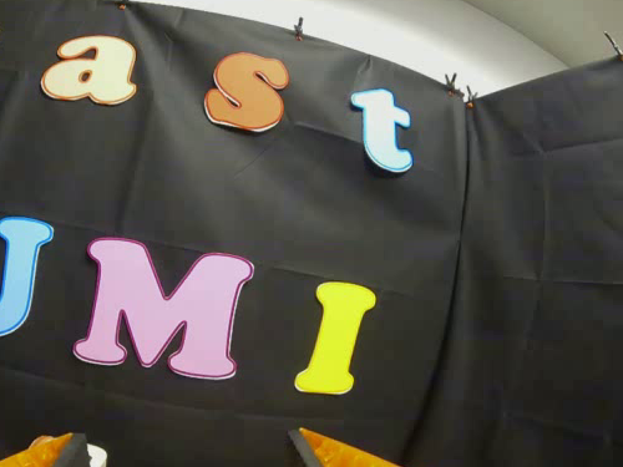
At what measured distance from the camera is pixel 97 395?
2.301ft

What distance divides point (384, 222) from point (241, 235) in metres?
0.40

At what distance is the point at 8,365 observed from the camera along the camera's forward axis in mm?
627

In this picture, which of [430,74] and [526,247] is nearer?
[526,247]

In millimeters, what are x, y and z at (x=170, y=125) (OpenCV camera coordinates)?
(-316, -296, 863)

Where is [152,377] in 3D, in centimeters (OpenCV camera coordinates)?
(-32.8, 35.8, 75.7)

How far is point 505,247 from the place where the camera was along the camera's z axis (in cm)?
106.0

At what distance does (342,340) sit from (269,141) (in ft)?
1.90

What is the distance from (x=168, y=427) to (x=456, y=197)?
108.4 centimetres

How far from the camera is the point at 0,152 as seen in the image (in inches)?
26.67

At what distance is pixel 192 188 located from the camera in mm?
859

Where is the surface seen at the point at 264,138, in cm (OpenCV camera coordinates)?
(-10.6, -26.7, 96.6)

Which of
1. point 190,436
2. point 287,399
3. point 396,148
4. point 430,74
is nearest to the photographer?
point 190,436

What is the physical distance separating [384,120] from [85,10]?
3.050 ft

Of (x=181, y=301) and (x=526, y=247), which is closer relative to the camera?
(x=181, y=301)

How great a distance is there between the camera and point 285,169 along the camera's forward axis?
0.97 m

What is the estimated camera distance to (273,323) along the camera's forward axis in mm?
881

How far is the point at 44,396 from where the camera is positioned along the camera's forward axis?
0.65 m

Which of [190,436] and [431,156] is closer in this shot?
[190,436]

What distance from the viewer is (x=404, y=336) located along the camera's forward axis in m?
1.02

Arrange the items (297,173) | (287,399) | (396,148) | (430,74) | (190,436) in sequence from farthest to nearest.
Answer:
(430,74), (396,148), (297,173), (287,399), (190,436)

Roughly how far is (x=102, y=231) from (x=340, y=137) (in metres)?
0.67

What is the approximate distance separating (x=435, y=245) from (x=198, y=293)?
2.238 feet
